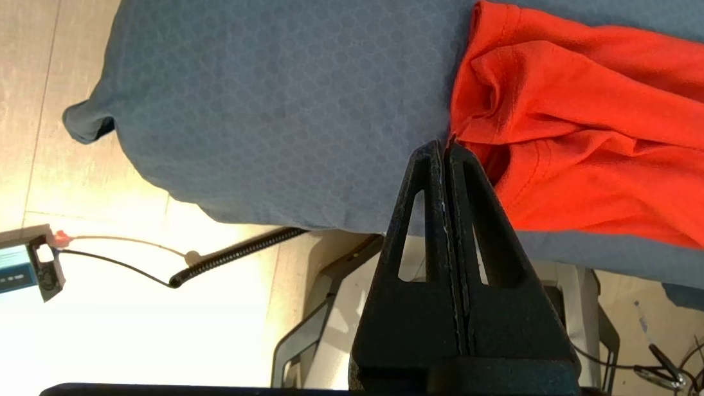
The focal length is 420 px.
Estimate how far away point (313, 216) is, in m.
0.281
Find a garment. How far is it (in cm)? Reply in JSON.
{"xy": [636, 144], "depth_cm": 25.1}
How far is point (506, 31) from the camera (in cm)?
21.2
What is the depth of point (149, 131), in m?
0.225
